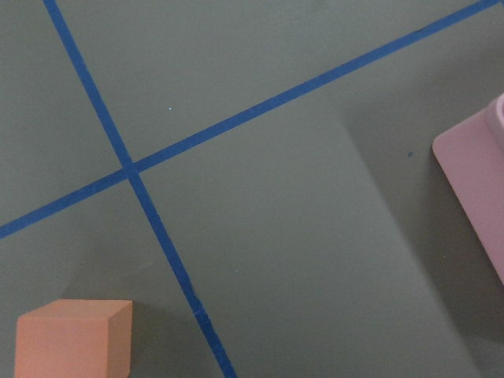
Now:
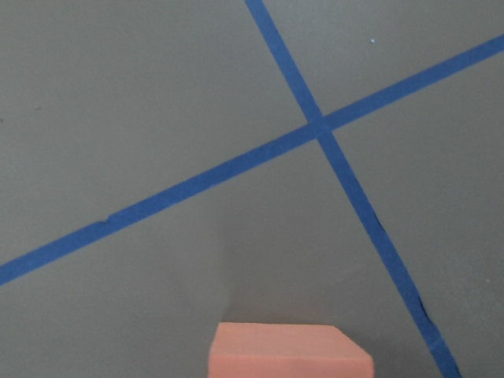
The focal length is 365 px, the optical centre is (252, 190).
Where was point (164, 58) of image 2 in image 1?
[25, 124]
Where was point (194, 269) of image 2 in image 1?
[43, 266]
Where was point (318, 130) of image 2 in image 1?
[129, 172]
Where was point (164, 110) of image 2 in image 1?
[25, 161]
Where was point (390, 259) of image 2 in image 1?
[173, 258]
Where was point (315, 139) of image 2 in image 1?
[127, 179]
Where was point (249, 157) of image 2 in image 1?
[81, 192]
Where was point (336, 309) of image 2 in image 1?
[135, 290]
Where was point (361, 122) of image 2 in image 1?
[159, 167]
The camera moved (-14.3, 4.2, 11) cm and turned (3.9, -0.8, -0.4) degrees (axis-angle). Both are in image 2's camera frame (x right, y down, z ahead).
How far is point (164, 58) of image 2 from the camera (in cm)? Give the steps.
Same point in image 1: (25, 124)
Lens distortion: small
Without the rotation = (25, 124) rotated by (-3.9, 0.8, 0.4) degrees = (35, 148)
Parallax in x = 35 - 164 = -129 px
Pixels from centre = 35 - 252 = -217 px
Depth = (focal length * move right - pixels from centre * move ahead) / parallax = (365 * (-14.3) - (-217) * 11) / (-129) = (-5219.5 - (-2387)) / (-129) = -2832.5 / (-129) = 22.0 cm
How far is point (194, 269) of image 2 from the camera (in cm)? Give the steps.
Same point in image 1: (43, 266)
Lens distortion: small
Without the rotation = (43, 266) rotated by (-3.9, 0.8, 0.4) degrees = (46, 290)
Parallax in x = 46 - 194 = -148 px
Pixels from centre = 46 - 252 = -206 px
Depth = (focal length * move right - pixels from centre * move ahead) / parallax = (365 * (-14.3) - (-206) * 11) / (-148) = (-5219.5 - (-2266)) / (-148) = -2953.5 / (-148) = 20.0 cm
